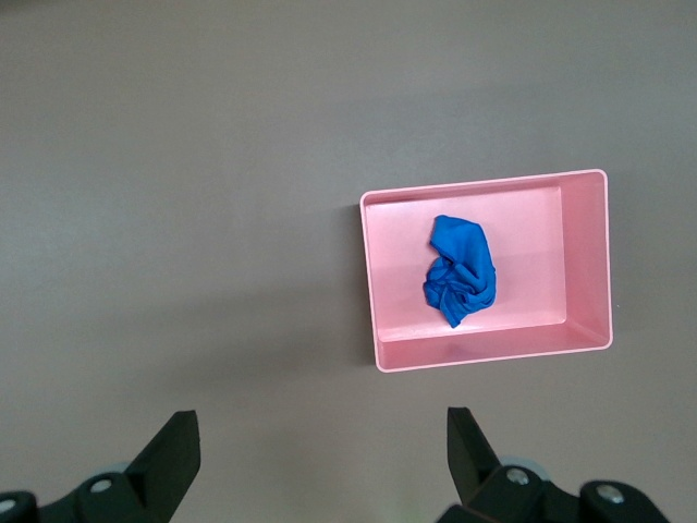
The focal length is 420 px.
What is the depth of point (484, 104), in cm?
61.4
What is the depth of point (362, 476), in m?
0.68
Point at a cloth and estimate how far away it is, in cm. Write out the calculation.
Pixel: (461, 278)
Endpoints: (454, 327), (469, 222)
Apparent span = √((469 - 454)² + (327 - 222)²) = 106 px
Physical span ≈ 15.9 cm
Distance = focal length × physical span / apparent span = 420 × 15.9 / 106 = 63.0 cm
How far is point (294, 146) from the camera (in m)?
0.62
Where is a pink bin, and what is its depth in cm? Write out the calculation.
Pixel: (542, 222)
Endpoints: (369, 282), (607, 258)
Apparent span = √((607 - 369)² + (282 - 258)²) = 239 px
Physical span ≈ 32.8 cm
Distance = focal length × physical span / apparent span = 420 × 32.8 / 239 = 57.6 cm
